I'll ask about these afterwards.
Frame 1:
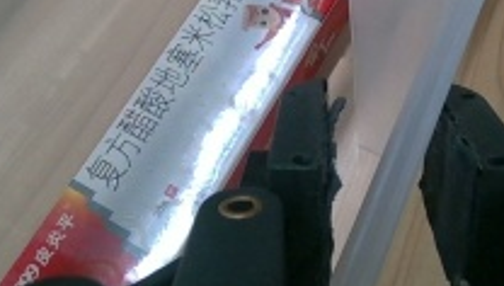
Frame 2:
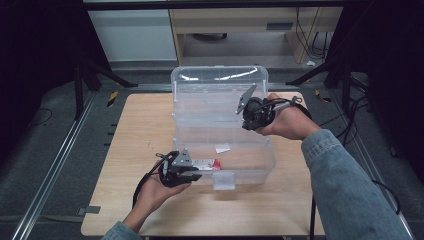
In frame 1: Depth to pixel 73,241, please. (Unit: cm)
Close to 15.4 cm.
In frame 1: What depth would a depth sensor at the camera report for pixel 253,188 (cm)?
7.9 cm, roughly.
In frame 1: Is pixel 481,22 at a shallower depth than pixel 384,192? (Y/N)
N
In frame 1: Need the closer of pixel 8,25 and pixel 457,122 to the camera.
Should be pixel 457,122.
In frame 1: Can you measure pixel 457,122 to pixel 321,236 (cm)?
It comes to 2.9 cm.
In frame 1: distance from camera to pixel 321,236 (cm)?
Close to 8.1 cm.
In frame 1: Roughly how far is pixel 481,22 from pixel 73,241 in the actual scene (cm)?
Close to 15.6 cm.
